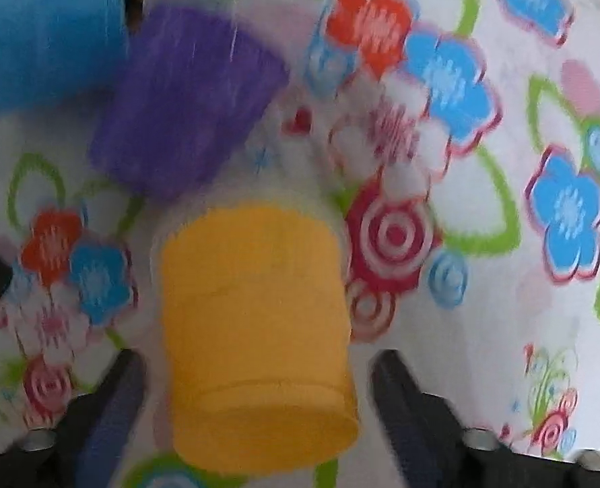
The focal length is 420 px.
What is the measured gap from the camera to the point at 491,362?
0.668 feet

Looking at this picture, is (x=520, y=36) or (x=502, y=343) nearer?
(x=502, y=343)

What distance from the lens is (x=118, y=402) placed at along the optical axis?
8.9 cm

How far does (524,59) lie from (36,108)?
0.984ft

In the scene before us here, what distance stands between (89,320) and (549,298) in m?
0.250

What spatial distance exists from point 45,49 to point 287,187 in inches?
5.01

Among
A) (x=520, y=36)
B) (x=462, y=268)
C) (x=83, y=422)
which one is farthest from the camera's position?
(x=520, y=36)

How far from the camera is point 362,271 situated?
19.7 cm

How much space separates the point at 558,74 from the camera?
234 millimetres

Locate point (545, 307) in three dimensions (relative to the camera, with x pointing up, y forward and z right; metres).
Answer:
(-0.036, 0.213, 0.146)

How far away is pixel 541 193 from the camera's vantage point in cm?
21.9

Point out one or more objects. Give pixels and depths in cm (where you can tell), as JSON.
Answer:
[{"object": "orange cup", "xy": [253, 329]}, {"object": "flowered tablecloth", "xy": [495, 193], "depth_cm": 21.3}]

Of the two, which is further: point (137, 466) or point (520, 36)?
point (520, 36)

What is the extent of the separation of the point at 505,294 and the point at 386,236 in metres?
0.078

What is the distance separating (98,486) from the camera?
7.2 centimetres

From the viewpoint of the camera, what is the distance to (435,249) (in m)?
0.204

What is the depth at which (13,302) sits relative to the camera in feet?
0.553

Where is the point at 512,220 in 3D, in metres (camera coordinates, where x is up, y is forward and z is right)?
(0.014, 0.214, 0.121)
